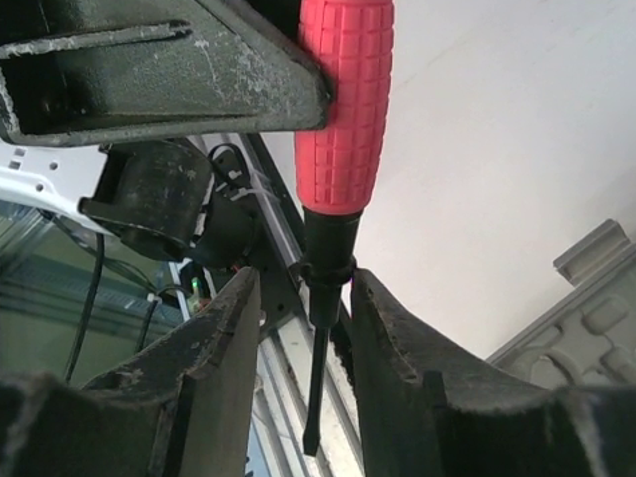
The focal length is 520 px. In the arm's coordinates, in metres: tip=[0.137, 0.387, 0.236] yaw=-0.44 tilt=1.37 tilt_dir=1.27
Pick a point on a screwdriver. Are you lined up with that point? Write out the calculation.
Screwdriver: pixel (347, 3)
Where the gripper would land if it went straight down: (509, 374)
Gap right in the image ~ 0.045 m (as if seen from straight overhead; perspective puts the point's pixel left of the landing spot)
Gap up in the image ~ 0.034 m
Image right, in the arm's axes = (cos(yaw), sin(yaw)) = (cos(-0.44), sin(-0.44)) = (0.905, -0.426)
Image up, in the arm's axes = (-sin(yaw), cos(yaw)) = (0.426, 0.905)
Move = gap right * image right + gap up * image up = 0.045 * (0.905, -0.426) + 0.034 * (0.426, 0.905) = (0.055, 0.012) m
Target = tip + move = (0.137, 0.387) + (0.055, 0.012) = (0.192, 0.399) m
Distance to move = sqrt(0.055**2 + 0.012**2) = 0.056 m
Lined up (within 0.02 m)? 0.056 >= 0.02, so no
